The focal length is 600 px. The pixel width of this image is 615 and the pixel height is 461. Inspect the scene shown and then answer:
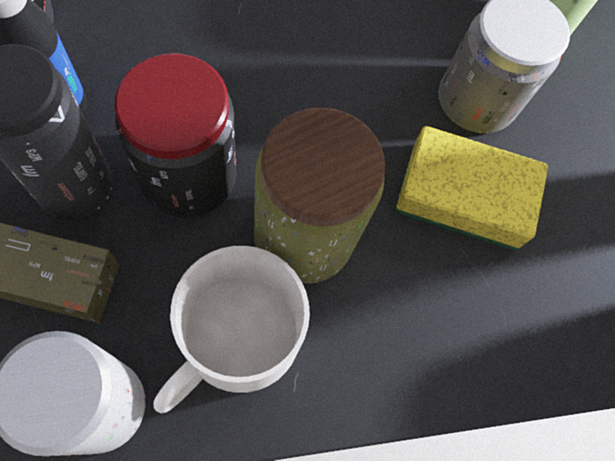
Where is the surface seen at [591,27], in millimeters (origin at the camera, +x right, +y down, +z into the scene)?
(271, -194, 589)

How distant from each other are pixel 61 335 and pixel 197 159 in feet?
0.464

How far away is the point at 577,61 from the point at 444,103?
147mm

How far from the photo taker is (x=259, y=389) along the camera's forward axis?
1.450ft

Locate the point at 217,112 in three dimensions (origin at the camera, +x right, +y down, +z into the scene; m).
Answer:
(-0.059, -0.078, 0.390)

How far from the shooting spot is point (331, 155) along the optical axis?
360 mm

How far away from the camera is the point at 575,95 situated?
561mm

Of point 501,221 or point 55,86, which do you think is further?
point 501,221

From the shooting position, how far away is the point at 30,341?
0.325 m

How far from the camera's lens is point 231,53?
0.544 meters

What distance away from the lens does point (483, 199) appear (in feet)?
1.569

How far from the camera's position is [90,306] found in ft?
1.374

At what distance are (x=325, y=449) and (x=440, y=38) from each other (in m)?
0.381

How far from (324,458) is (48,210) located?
88.6cm

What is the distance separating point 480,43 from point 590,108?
0.165 metres

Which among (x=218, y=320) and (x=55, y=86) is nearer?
(x=55, y=86)

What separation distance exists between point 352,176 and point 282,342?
159 mm

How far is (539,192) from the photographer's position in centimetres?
48.5

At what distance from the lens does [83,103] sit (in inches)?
19.84

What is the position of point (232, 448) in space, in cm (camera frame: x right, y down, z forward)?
(-5.4, 15.7, 42.9)
